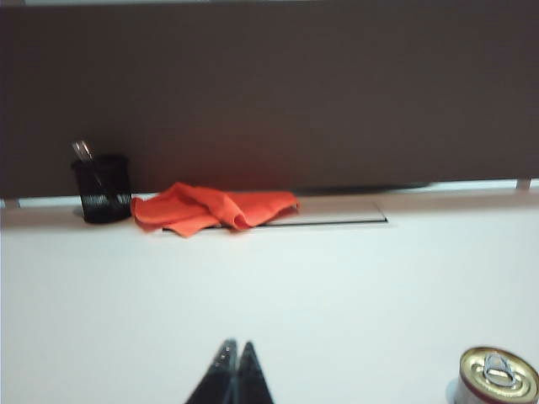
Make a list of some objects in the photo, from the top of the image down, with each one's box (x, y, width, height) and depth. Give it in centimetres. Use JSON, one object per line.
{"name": "black mesh pen holder", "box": [72, 155, 59, 68], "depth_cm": 64.6}
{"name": "orange cloth", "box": [131, 183, 167, 54], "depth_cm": 68.3}
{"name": "tin can", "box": [455, 347, 84, 57], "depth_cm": 28.0}

